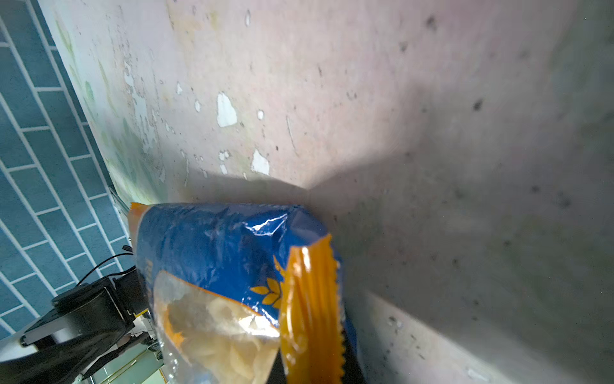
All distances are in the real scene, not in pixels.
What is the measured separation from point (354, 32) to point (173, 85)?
0.468 feet

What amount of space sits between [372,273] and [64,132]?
0.655 m

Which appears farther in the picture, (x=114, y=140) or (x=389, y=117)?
(x=114, y=140)

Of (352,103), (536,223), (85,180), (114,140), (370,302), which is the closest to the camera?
(536,223)

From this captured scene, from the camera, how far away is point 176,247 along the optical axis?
13.0cm

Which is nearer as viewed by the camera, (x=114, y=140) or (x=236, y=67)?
(x=236, y=67)

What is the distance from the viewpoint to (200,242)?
0.119 m

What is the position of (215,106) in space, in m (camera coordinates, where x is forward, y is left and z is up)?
(0.130, 0.058, 0.053)

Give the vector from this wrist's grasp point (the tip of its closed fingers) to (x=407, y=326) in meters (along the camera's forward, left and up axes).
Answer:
(0.002, -0.043, -0.001)

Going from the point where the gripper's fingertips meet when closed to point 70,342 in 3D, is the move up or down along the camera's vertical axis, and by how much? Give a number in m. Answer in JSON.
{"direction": "down", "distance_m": 0.105}

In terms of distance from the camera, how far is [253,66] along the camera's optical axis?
0.101 meters

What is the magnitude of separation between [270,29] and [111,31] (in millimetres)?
204

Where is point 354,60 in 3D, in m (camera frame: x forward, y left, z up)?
(0.072, -0.014, 0.043)

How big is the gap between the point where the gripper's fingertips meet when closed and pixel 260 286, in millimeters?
27

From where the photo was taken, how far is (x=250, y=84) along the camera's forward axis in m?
0.105

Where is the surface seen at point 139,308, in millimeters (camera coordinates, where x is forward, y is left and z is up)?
(322, 258, -150)

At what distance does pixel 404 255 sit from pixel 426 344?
0.041 metres

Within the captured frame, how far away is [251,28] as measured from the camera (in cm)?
9.4

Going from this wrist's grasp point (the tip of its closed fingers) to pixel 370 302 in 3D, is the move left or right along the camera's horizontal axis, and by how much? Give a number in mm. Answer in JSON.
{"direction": "right", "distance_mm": 29}

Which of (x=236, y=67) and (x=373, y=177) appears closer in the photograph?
(x=373, y=177)

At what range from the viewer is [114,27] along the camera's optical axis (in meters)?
0.184

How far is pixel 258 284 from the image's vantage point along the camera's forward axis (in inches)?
3.78

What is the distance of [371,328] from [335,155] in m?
0.084

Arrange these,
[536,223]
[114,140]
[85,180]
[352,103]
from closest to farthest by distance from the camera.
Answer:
[536,223]
[352,103]
[114,140]
[85,180]

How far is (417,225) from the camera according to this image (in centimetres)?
7.7

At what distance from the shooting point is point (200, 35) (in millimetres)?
117

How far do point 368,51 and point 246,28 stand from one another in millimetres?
60
